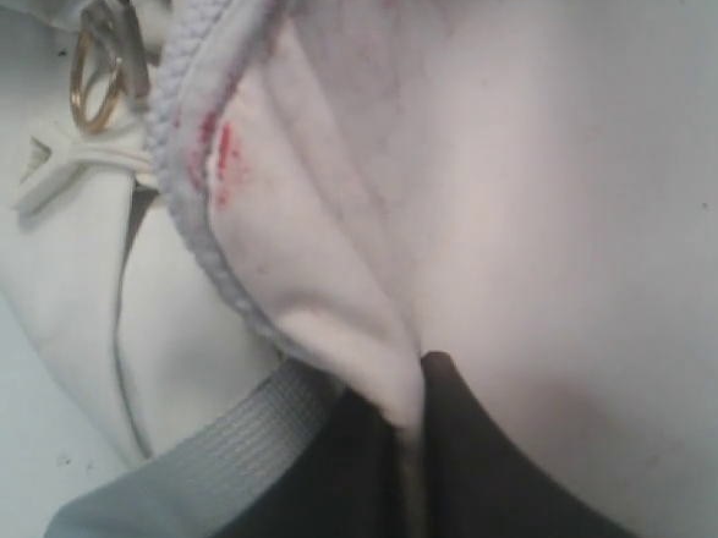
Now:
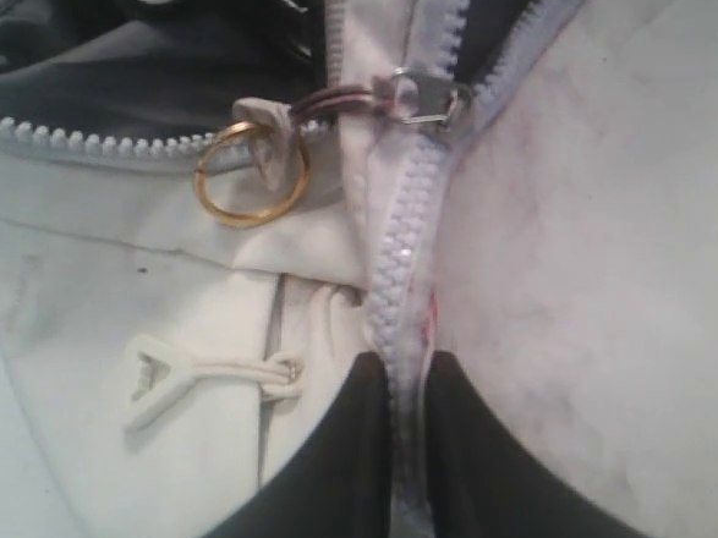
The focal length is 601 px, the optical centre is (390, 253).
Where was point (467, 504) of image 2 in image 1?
on the gripper
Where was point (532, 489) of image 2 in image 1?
on the gripper
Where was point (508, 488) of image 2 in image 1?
on the gripper
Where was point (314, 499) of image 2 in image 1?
on the gripper
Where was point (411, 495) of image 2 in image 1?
on the gripper
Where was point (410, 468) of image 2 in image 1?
on the gripper
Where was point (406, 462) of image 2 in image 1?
on the gripper
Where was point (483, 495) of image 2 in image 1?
on the gripper
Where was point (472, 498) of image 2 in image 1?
on the gripper
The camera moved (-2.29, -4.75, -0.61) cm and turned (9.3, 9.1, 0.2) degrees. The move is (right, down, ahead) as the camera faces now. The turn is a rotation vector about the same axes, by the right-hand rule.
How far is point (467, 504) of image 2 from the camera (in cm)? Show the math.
In image 1: it moves with the camera, so can't triangulate
Depth ≈ 7.0 cm
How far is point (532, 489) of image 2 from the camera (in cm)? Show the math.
In image 1: it moves with the camera, so can't triangulate
Depth ≈ 7.2 cm
